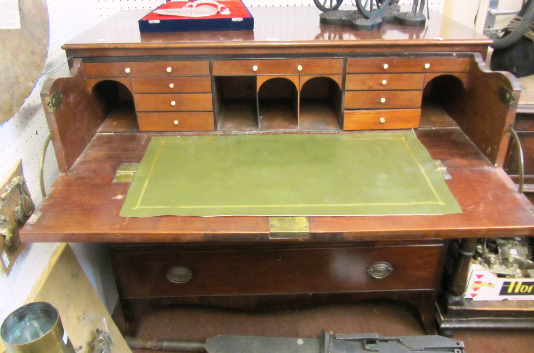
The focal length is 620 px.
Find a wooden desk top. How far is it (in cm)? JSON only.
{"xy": [276, 38], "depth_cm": 166.4}
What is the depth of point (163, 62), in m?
1.668
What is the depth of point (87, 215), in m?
1.421
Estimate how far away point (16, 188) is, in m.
1.488
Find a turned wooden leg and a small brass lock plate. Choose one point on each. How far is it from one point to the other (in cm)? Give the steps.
Turned wooden leg: pixel (460, 272), depth ≈ 174.7 cm
Small brass lock plate: pixel (289, 227), depth ≈ 137.4 cm
Offset across the image ≈ 52.4 cm
Depth offset = 174.7 − 137.4 = 37.3 cm
Straight-line distance = √(offset across the image² + depth offset²) = √(52.4² + 37.3²) = 64.3 cm
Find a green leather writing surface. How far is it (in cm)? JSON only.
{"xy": [288, 176], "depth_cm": 153.7}
